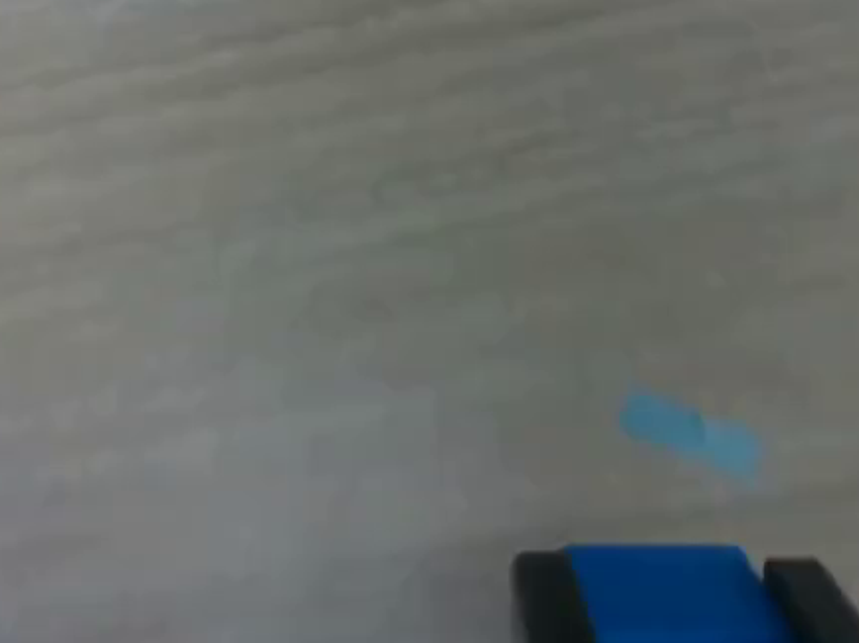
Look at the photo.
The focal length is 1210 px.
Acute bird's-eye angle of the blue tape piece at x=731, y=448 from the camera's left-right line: 21 degrees
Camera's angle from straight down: 18 degrees
